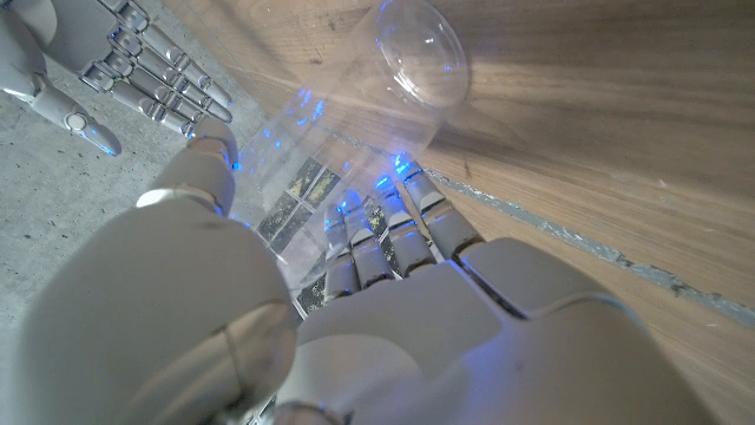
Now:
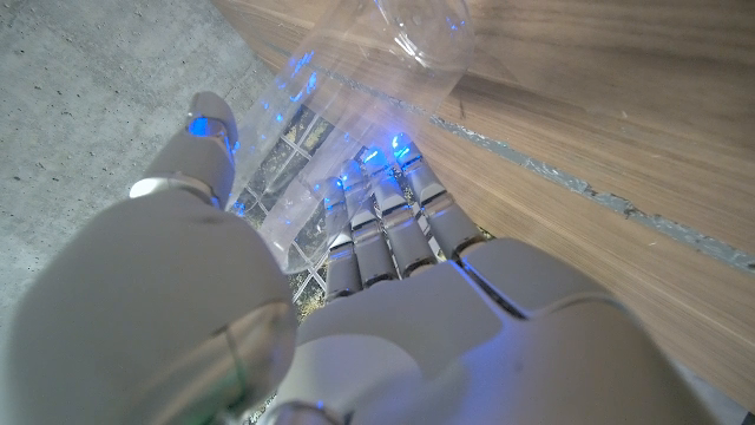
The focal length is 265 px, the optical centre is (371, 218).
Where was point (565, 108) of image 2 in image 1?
[586, 173]
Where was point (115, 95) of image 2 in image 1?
[132, 155]
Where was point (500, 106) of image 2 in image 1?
[510, 168]
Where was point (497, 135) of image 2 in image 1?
[507, 196]
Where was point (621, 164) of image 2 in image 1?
[661, 235]
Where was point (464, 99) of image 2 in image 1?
[468, 160]
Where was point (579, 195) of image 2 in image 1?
[610, 263]
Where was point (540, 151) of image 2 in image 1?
[559, 215]
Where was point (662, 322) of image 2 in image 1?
[733, 414]
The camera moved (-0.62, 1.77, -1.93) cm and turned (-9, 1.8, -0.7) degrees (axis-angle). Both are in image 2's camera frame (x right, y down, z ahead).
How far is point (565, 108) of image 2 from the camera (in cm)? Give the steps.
Same point in image 1: (586, 173)
Lens distortion: small, but non-square pixels can throw off triangulation
Depth ≈ 15.4 cm
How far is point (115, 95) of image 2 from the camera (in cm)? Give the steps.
Same point in image 1: (132, 155)
Lens distortion: small, but non-square pixels can throw off triangulation
Depth ≈ 63.4 cm
